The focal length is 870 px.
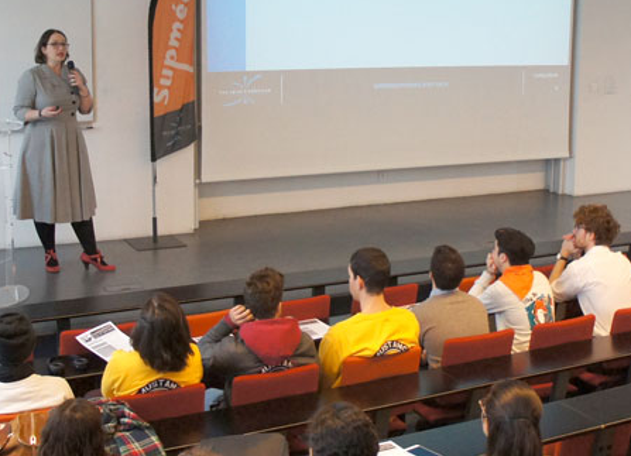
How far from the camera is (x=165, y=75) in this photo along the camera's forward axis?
7118 millimetres

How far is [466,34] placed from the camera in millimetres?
8868

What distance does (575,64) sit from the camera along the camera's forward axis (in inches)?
377

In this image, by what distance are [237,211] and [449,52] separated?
8.86 feet

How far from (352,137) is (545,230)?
2053 mm

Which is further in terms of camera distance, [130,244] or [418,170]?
[418,170]

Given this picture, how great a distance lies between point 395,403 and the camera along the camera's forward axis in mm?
3239

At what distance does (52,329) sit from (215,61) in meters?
3.21

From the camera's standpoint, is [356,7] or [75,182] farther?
[356,7]

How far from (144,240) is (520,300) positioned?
159 inches

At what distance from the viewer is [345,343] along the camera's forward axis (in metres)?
3.52

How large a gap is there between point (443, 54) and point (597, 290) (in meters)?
4.89

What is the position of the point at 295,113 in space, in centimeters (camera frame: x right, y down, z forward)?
(-19, -108, 818)

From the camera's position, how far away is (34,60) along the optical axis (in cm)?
660

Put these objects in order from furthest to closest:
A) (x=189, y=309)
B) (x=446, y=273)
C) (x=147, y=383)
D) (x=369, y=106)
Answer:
(x=369, y=106) > (x=189, y=309) > (x=446, y=273) > (x=147, y=383)

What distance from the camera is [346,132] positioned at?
8488 mm

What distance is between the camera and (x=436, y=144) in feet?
29.6

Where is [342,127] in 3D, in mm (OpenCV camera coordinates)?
(261, -975, 8448)

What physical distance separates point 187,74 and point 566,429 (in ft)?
17.0

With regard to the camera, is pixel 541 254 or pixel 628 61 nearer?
pixel 541 254

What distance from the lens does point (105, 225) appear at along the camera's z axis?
24.1 ft

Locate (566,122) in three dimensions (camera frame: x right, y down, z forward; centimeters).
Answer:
(280, -118, 970)

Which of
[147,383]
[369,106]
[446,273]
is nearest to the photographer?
[147,383]
